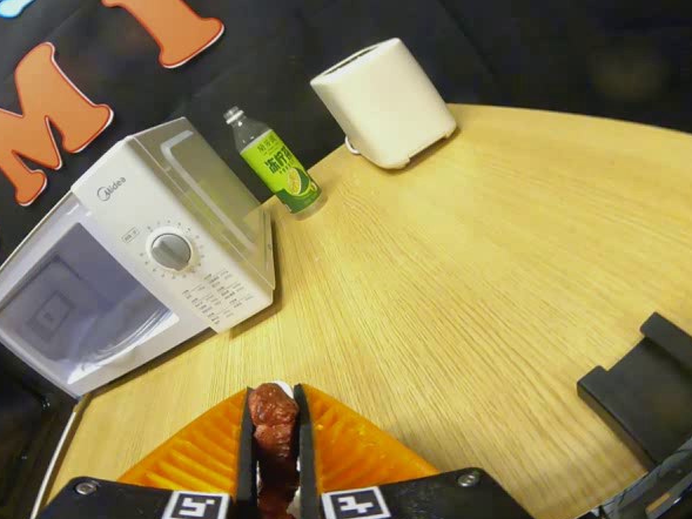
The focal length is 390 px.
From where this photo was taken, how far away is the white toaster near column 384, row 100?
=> 15.0 inches
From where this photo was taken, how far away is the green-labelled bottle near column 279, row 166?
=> 18.8 inches
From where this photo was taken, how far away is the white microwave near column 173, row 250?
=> 11.9 inches
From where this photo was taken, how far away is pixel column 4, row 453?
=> 9.6 inches
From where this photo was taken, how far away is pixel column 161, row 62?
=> 21.7 inches
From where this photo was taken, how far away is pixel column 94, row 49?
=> 19.4 inches
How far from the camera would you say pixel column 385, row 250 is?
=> 14.1 inches
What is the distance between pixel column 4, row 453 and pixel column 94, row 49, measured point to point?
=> 31.9 inches
